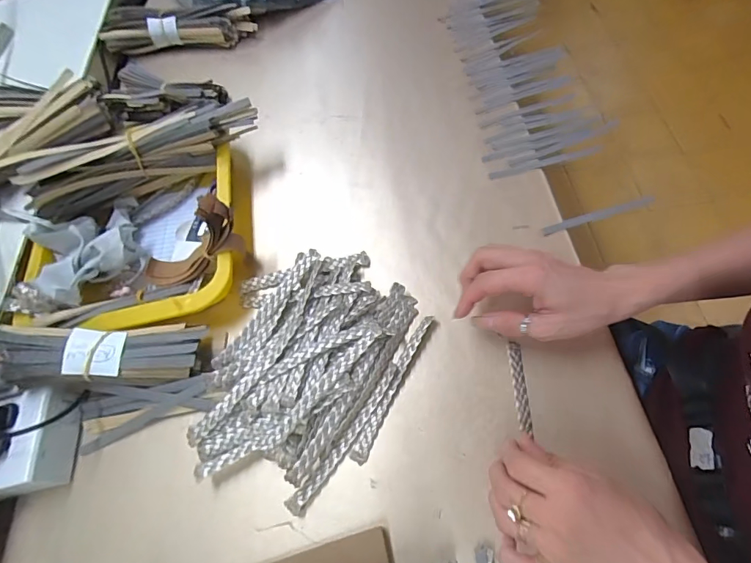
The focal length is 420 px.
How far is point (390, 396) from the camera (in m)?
0.36
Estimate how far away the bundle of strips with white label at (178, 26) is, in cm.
60.3
